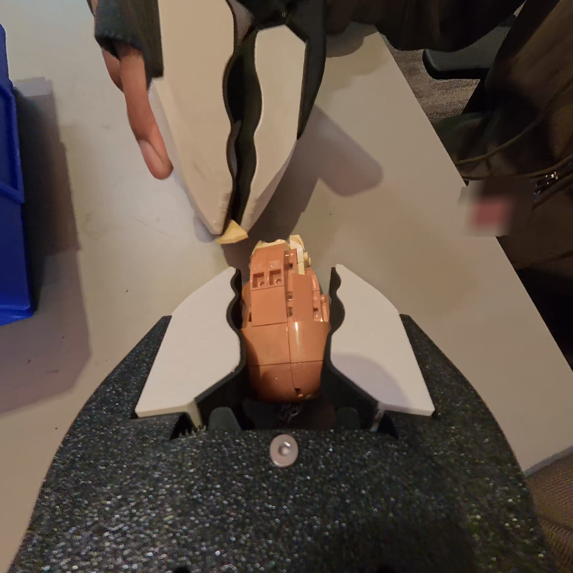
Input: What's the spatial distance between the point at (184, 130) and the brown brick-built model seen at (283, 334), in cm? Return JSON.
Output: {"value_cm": 8.5}
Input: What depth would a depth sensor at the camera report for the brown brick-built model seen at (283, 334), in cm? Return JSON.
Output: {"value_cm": 9.8}
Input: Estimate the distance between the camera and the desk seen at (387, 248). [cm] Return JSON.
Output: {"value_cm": 16.9}
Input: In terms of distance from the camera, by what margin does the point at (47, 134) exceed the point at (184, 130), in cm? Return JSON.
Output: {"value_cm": 8.6}
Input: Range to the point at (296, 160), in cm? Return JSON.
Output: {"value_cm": 18.4}
